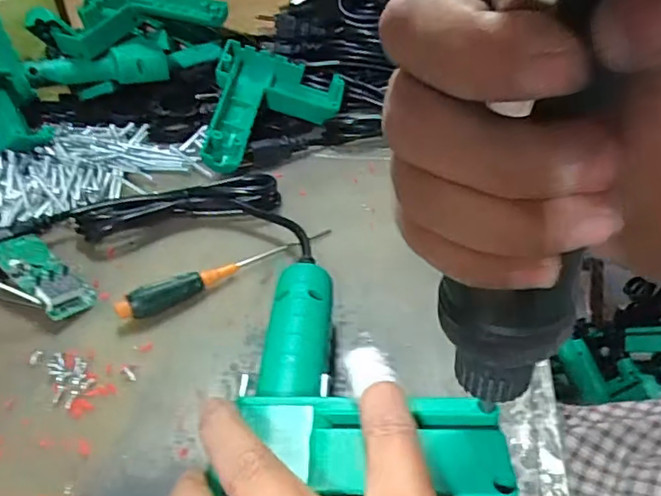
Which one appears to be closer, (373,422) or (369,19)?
(373,422)

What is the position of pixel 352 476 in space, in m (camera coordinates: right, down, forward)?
(0.008, 0.081, 0.199)

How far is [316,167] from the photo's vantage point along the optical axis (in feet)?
1.624

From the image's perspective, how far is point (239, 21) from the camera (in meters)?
0.657

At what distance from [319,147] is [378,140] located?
0.055m

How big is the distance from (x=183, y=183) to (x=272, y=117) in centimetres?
10.8

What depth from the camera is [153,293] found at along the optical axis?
34.9 cm

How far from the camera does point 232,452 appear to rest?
190 mm

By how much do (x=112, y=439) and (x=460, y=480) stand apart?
0.568ft

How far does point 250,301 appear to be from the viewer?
0.354 metres

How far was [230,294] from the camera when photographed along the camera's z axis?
1.188ft

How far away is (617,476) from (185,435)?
0.297 m

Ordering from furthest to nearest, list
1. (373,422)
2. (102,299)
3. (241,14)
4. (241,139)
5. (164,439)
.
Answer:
(241,14), (241,139), (102,299), (164,439), (373,422)

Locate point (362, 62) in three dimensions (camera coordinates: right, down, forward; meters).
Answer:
(0.033, -0.191, 0.579)

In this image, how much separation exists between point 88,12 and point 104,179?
0.769 ft

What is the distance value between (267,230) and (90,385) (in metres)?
0.164

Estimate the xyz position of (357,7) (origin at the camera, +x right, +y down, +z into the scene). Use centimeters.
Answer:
(2.7, -24.3, 56.8)

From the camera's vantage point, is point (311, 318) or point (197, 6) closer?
point (311, 318)

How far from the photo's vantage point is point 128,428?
28.3 centimetres

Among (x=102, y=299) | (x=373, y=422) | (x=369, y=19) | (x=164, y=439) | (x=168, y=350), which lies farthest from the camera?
(x=369, y=19)

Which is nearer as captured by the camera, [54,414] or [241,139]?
[54,414]

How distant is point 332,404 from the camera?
0.741 feet

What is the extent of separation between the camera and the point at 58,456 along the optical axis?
274mm
